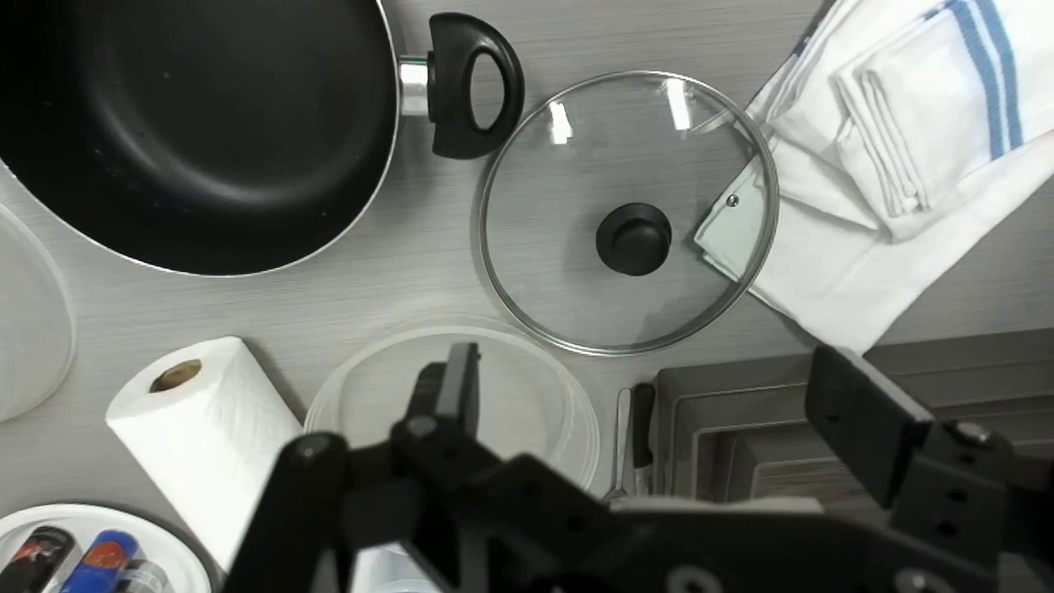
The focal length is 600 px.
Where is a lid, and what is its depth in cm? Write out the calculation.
Position in the image: (633, 215)
Endpoints: (520, 320), (735, 105)
Apparent size = √((735 − 520)² + (320 − 105)²) = 304 px
Real size ≈ 24.9 cm
Depth = focal length × real size ÷ apparent size = 600 × 24.9 ÷ 304 = 49.1 cm
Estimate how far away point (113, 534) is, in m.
0.60
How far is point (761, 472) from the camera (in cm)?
48.2
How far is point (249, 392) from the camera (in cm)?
49.5
